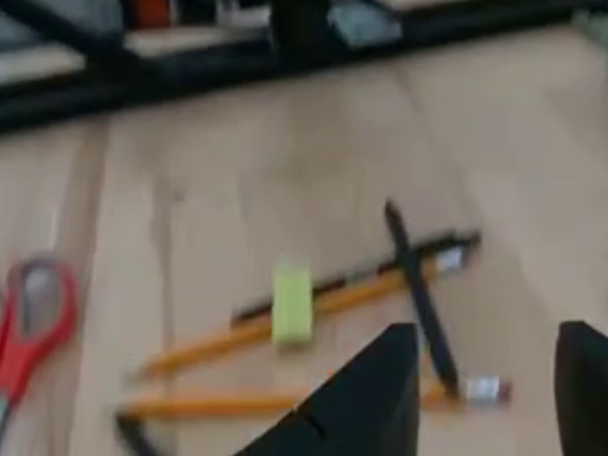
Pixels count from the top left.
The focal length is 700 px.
Quick one: pixel (58,416) or pixel (257,103), which is farther out from the camera? Return JSON.
Answer:
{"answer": "pixel (257,103)"}
Assess if pixel (386,67) is at a larger distance from the camera than pixel (123,375). Return JSON.
Answer:
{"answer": true}
Depth estimate for pixel (382,18), please. Give it in mm. Return JSON.
Answer:
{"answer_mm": 617}
